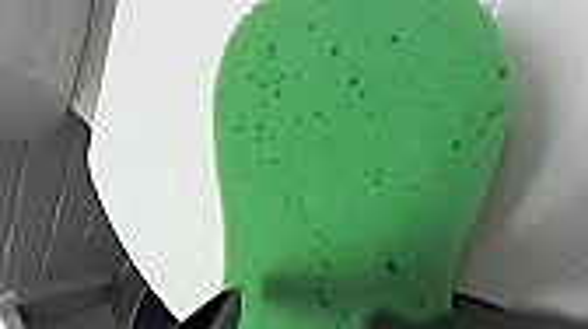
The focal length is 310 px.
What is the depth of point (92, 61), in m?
0.40
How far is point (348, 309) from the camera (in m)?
0.11
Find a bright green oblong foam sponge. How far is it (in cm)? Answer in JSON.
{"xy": [358, 99], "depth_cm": 10.5}
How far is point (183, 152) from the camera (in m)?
0.25
